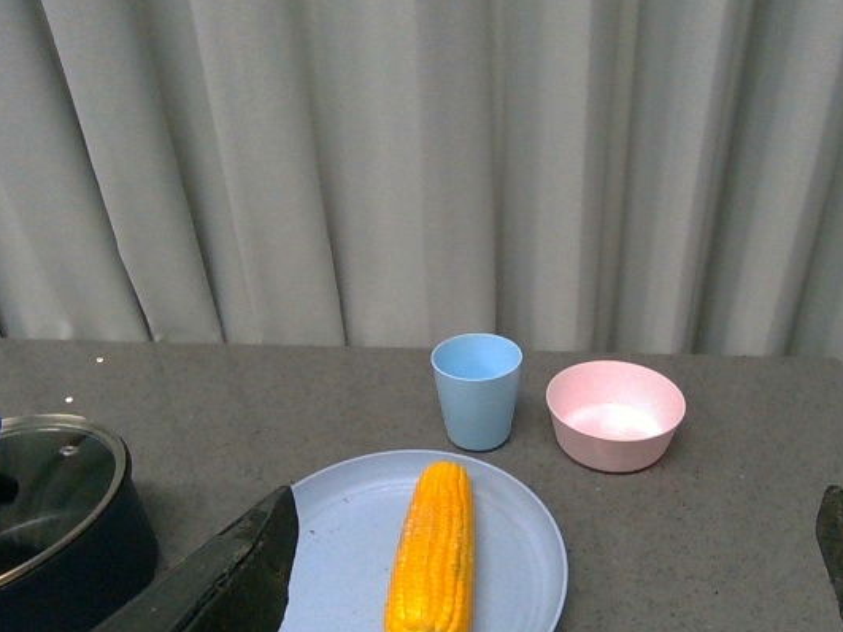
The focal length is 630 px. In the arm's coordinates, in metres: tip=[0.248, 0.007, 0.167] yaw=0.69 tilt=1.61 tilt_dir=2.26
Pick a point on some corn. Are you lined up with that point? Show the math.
Corn: at (434, 566)
Going straight down, the gripper lands: below the picture
Offset right in the picture ≈ -0.051 m
Offset up in the picture ≈ 0.202 m
Picture right, in the arm's axes = (cos(yaw), sin(yaw)) = (cos(0.69), sin(0.69)) = (0.771, 0.637)
Picture up, in the arm's axes = (-sin(yaw), cos(yaw)) = (-0.637, 0.771)
Move = offset right · picture right + offset up · picture up = -0.051 · (0.771, 0.637) + 0.202 · (-0.637, 0.771) = (-0.168, 0.123) m
Target = tip + move = (0.248, 0.007) + (-0.168, 0.123) = (0.080, 0.130) m
Distance to move = √((-0.168)² + 0.123²) = 0.208 m
Lined up (within 0.02 m)? 0.208 ≥ 0.02, so no
